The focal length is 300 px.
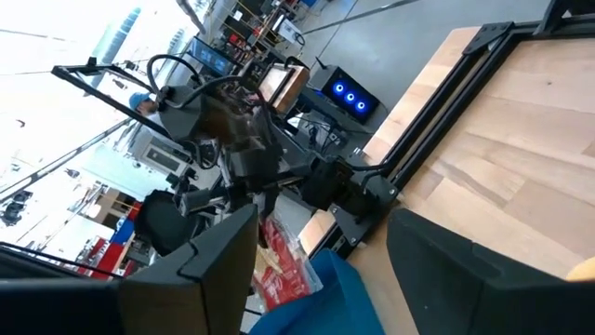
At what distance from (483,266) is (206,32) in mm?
5175

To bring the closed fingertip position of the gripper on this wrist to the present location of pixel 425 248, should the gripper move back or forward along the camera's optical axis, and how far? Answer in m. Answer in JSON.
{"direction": "back", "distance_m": 0.031}

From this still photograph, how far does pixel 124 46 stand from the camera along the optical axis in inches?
174.03

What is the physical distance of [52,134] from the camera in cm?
393.7

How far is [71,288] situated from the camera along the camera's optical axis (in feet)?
0.113

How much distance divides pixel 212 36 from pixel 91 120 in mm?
2140

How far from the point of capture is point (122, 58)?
4429 mm

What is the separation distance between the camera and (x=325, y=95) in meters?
2.392

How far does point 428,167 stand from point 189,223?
2995mm

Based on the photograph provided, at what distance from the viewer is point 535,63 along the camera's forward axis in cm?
43.0

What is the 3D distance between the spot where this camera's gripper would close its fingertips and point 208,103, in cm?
29.5

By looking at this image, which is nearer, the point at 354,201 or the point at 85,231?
the point at 354,201

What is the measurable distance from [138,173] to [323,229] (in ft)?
14.407

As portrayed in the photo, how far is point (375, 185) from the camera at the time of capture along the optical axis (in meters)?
0.554

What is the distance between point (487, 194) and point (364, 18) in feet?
13.432

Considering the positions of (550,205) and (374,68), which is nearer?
(550,205)

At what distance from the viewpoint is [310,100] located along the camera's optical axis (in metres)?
2.160

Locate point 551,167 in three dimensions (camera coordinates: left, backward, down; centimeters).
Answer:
(-29.3, -34.2, 0.2)

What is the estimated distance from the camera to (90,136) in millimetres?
4310

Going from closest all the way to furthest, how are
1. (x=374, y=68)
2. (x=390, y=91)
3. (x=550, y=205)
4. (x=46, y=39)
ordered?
(x=550, y=205), (x=390, y=91), (x=374, y=68), (x=46, y=39)

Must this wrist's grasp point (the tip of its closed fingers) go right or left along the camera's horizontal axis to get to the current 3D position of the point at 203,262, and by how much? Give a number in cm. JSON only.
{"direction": "left", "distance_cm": 3.0}

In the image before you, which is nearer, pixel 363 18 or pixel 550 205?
pixel 550 205

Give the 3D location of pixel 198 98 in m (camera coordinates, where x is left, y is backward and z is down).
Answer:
(0.112, -0.350, -0.079)

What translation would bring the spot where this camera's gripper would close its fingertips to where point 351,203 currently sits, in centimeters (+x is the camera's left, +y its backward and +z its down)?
(-8.6, -41.1, 4.5)

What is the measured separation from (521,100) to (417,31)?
8.366 feet

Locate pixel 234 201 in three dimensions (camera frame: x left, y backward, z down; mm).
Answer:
(79, -393, 45)

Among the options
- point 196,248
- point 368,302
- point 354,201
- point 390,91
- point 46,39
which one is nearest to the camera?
point 196,248
